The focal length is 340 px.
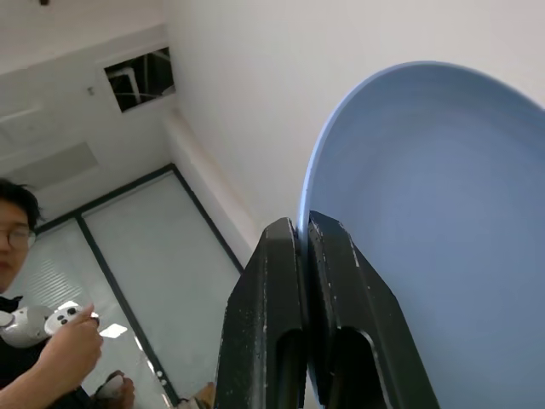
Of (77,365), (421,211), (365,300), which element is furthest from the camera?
(77,365)

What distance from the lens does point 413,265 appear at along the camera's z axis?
0.128 metres

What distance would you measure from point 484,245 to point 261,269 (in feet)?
0.370

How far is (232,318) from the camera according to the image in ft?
0.208

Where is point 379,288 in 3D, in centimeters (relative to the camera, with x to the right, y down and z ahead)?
(2.3, 1.7, 6.8)

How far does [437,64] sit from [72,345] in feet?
1.910

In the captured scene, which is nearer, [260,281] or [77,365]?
[260,281]

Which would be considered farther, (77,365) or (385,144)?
(77,365)

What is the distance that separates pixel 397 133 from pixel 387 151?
0.035 feet

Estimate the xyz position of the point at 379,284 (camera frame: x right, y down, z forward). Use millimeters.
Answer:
(23, 16, 68)

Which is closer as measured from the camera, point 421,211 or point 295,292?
point 295,292

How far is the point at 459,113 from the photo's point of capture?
0.154 metres

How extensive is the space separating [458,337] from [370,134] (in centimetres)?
8.1

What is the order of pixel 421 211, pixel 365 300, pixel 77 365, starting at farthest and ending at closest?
1. pixel 77 365
2. pixel 421 211
3. pixel 365 300

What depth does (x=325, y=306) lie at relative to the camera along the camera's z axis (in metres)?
0.065

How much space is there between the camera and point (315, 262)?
0.247 ft

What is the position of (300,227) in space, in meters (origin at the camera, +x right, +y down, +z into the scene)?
(0.008, 0.006, 0.087)

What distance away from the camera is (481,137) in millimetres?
158

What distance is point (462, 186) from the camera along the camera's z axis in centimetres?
14.6

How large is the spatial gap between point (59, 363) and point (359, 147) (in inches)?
21.83

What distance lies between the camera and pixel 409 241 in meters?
0.131

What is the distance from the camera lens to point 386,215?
132 millimetres
